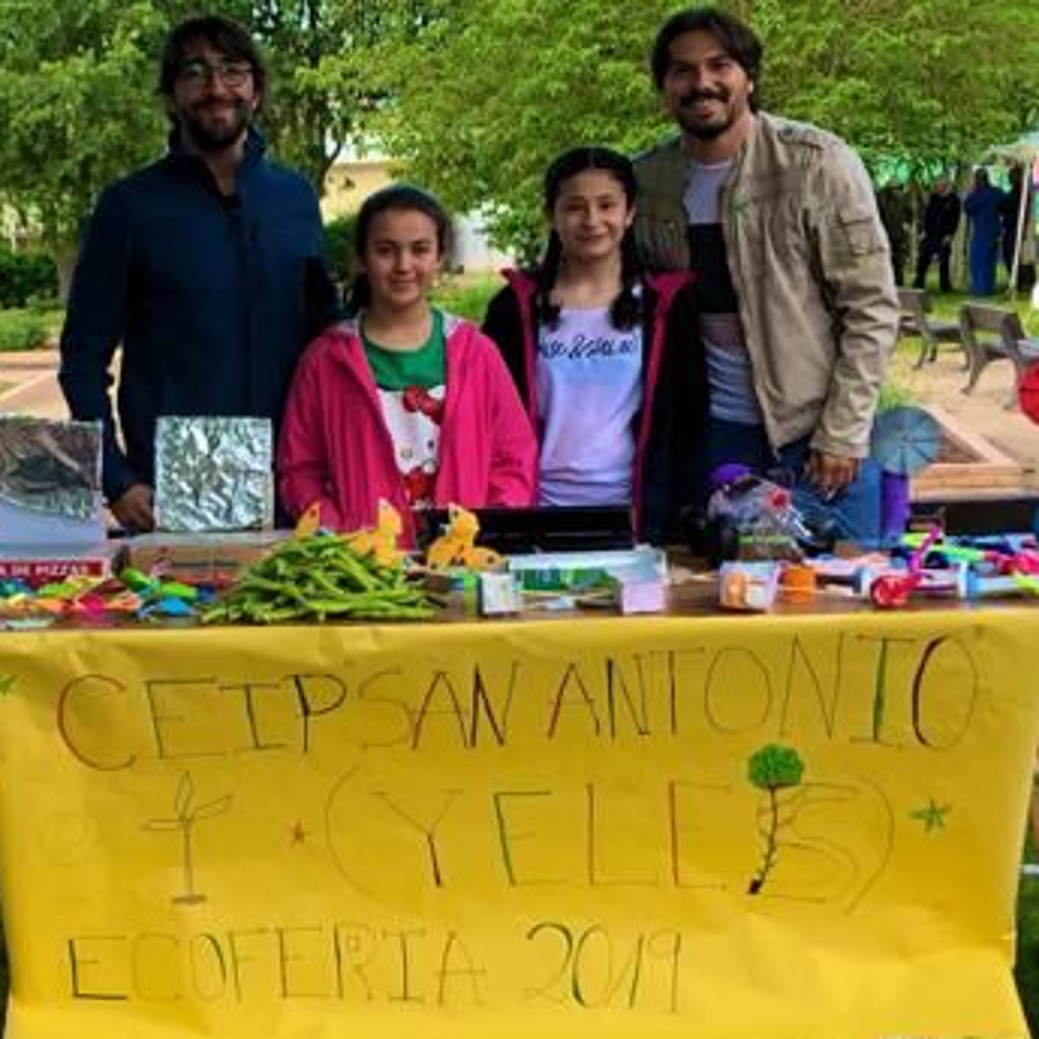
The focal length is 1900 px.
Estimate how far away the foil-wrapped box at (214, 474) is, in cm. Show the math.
Edge pixels: (153, 476), (275, 476)
Actual span ≈ 24.1 cm
Span in the image = 275 - 153 = 122 px
Depth = focal length × actual span / span in the image = 1900 × 24.1 / 122 = 375.3 cm
